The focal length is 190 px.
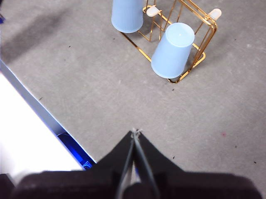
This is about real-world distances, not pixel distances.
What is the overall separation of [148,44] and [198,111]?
0.734 ft

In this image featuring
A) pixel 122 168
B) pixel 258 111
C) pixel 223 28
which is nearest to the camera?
pixel 122 168

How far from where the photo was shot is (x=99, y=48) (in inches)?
19.96

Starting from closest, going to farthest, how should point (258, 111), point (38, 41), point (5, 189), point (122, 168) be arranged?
point (122, 168)
point (5, 189)
point (258, 111)
point (38, 41)

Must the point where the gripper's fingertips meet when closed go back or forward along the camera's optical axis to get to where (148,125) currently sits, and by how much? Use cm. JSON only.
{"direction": "forward", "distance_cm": 32.5}

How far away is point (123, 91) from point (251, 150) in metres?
0.332

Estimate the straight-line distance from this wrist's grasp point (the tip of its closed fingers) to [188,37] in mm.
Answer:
288

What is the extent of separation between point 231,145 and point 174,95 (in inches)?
6.87

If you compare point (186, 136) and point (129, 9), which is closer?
point (129, 9)

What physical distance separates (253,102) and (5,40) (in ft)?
2.189

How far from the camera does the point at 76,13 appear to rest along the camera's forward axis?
1.763ft

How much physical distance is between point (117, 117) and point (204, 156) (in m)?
0.220

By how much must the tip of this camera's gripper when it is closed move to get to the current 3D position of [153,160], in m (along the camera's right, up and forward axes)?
(0.007, 0.000, -0.034)

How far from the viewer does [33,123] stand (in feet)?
1.460

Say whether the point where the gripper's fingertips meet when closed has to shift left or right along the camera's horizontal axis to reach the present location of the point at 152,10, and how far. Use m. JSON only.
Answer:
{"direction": "right", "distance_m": 0.030}

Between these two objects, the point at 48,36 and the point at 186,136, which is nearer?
the point at 186,136

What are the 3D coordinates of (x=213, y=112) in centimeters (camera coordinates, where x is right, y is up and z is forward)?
(19.0, -3.5, 46.3)

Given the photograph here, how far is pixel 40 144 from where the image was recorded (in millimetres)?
430

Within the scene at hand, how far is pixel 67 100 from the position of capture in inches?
18.07

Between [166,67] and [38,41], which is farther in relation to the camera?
[38,41]

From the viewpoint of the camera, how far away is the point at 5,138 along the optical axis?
431 mm

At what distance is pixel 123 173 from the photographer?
8.2cm

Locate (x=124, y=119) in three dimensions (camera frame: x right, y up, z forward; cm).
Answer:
(-2.8, -5.0, 45.1)

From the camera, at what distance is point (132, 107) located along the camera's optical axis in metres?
0.461

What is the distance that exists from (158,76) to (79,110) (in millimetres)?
218

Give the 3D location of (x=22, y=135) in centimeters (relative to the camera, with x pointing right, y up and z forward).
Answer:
(-26.2, -8.5, 43.5)

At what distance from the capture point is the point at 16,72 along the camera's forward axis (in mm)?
475
